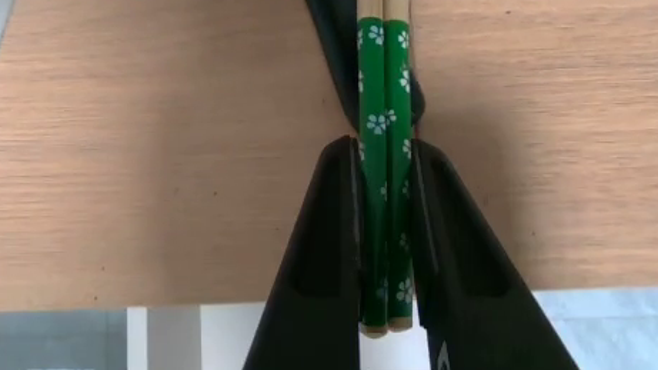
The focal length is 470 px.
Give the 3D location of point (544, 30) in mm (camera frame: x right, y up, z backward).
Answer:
(67, 48, -141)

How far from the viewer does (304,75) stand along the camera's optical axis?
0.145 meters

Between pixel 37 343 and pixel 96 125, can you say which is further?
pixel 37 343

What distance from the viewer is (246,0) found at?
14.9 centimetres

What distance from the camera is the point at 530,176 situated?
13.7cm

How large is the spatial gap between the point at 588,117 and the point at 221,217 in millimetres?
115

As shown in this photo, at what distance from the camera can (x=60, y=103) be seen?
15.1 cm

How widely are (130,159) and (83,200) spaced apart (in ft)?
0.063

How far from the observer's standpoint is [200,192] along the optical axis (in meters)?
0.145

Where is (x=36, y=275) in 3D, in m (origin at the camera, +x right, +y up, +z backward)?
(-0.089, -0.027, -0.147)

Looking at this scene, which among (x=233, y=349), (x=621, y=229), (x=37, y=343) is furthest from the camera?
(x=37, y=343)

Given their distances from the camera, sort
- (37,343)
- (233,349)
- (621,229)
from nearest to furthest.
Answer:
(621,229) < (233,349) < (37,343)

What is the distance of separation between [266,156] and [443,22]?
0.069m

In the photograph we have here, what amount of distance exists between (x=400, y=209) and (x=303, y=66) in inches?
2.27

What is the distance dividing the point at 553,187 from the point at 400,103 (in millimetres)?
53

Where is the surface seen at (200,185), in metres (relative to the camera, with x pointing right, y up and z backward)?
(-0.039, 0.000, -0.145)

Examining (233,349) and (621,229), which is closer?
(621,229)

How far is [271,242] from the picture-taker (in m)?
0.142

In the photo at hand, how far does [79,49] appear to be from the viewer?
5.97 inches

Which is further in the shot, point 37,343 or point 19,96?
point 37,343

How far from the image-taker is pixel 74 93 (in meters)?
0.151

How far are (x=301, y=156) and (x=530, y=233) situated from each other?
2.81 inches

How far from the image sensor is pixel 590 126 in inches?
5.38
